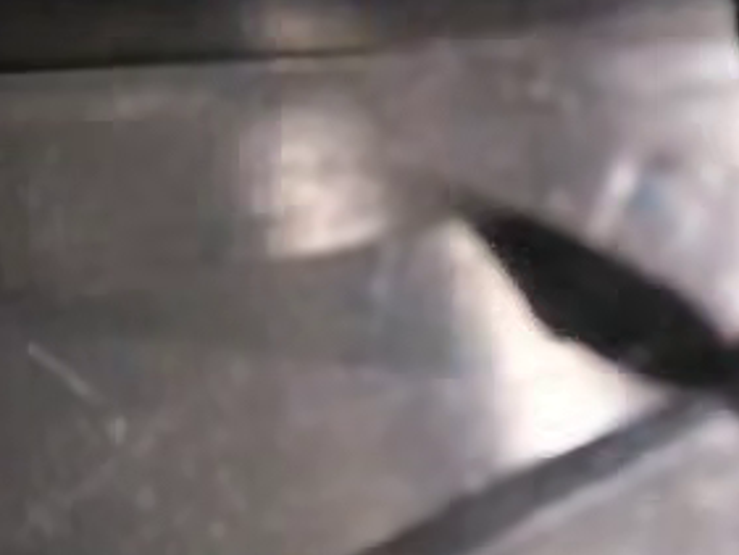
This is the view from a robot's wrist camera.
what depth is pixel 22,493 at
I'd estimate 0.082 meters.
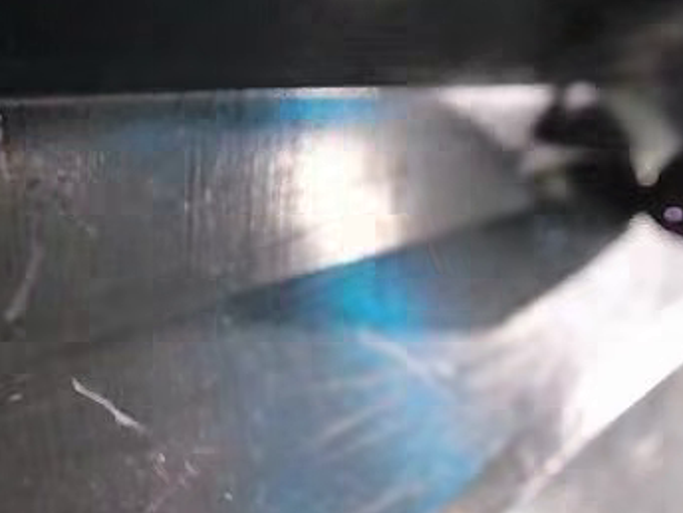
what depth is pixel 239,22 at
I'd estimate 0.068 meters.
